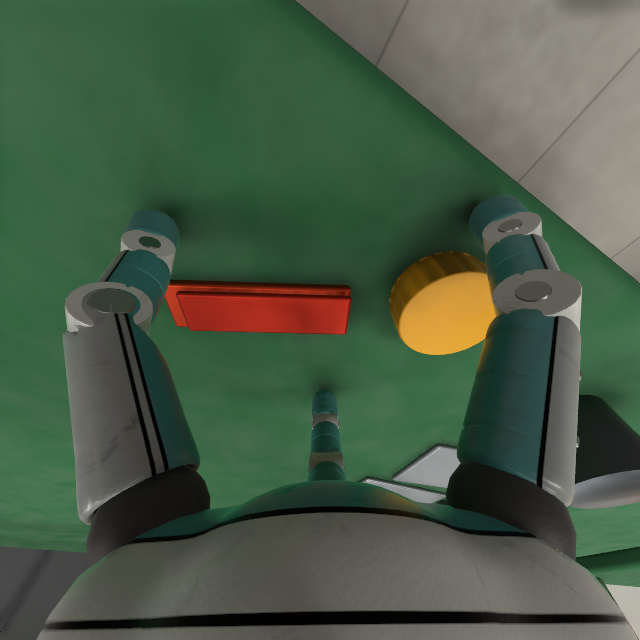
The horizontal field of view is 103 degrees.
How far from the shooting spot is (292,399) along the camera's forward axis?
0.20 m

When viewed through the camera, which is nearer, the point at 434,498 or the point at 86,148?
the point at 86,148

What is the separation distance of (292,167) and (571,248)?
0.14 meters

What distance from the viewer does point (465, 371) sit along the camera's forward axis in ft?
0.60

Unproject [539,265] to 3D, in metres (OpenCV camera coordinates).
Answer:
(0.061, -0.015, 0.070)

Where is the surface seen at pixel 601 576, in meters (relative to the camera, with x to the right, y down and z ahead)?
(0.989, 0.901, 0.890)

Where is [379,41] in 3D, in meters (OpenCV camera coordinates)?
(0.155, -0.727, 0.661)

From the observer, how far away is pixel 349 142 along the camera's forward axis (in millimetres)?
98

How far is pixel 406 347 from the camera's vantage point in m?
0.17

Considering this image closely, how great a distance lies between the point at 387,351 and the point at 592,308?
0.395 ft

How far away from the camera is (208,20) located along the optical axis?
78 millimetres

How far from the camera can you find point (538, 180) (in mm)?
868

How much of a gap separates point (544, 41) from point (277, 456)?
1150 millimetres

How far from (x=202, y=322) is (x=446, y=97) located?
97.5 centimetres

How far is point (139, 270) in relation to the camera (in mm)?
78

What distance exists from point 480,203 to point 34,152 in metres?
0.18

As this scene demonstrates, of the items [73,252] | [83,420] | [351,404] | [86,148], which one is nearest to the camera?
[83,420]

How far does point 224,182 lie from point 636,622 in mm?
4454

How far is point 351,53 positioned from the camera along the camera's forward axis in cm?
8.7

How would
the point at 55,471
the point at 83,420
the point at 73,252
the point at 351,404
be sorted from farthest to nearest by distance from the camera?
the point at 55,471, the point at 351,404, the point at 73,252, the point at 83,420

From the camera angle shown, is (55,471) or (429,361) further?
(55,471)

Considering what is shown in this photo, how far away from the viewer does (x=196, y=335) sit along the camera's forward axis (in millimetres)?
160
